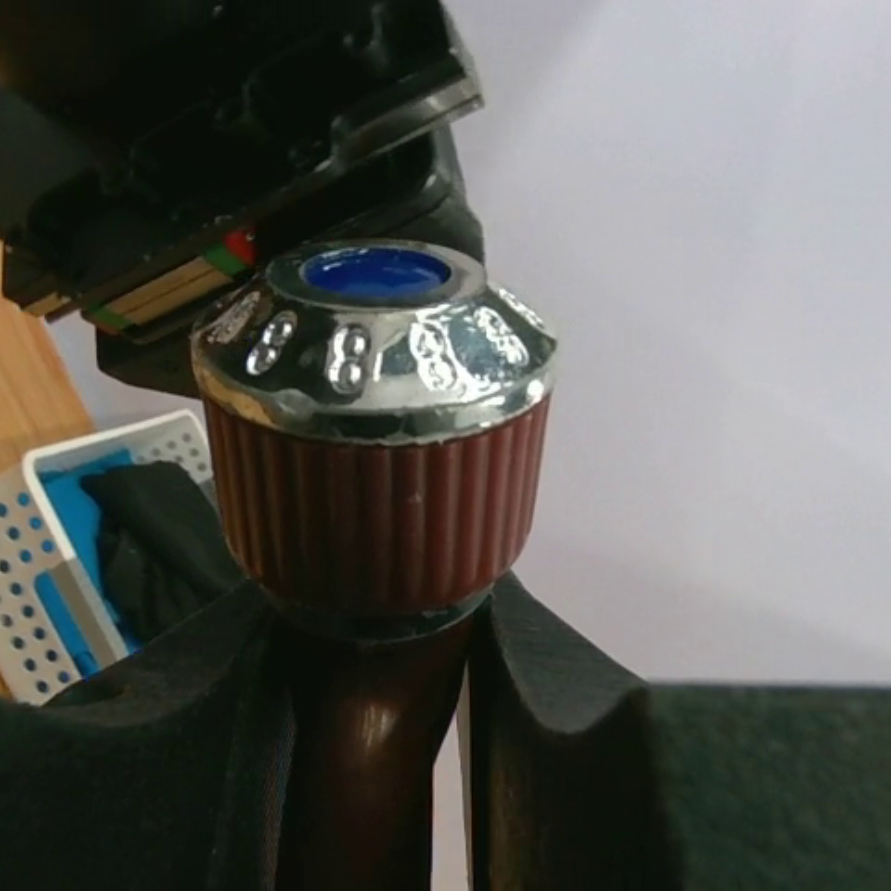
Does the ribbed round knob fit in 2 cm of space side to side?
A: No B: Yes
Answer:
A
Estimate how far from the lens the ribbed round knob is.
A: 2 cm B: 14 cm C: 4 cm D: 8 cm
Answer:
D
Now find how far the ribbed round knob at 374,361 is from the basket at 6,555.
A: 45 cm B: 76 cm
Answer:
A
